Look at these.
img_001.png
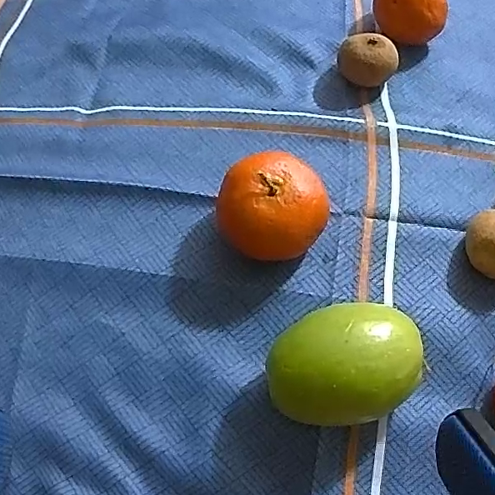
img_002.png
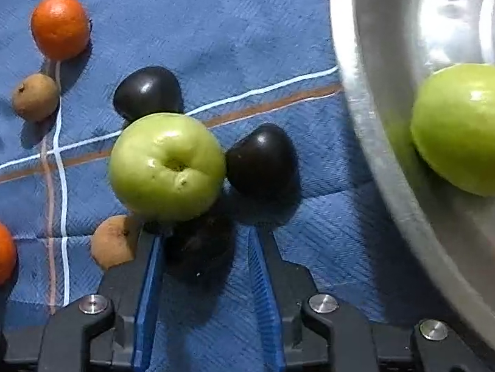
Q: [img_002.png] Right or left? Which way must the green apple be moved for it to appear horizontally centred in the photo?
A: right
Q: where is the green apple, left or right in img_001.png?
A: right
